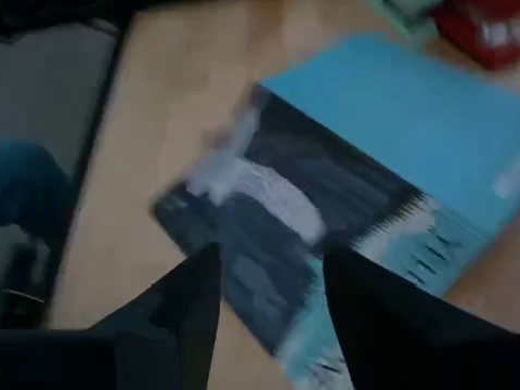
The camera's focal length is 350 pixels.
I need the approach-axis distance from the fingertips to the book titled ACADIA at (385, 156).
19 cm.
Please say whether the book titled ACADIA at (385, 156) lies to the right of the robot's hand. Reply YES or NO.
YES.
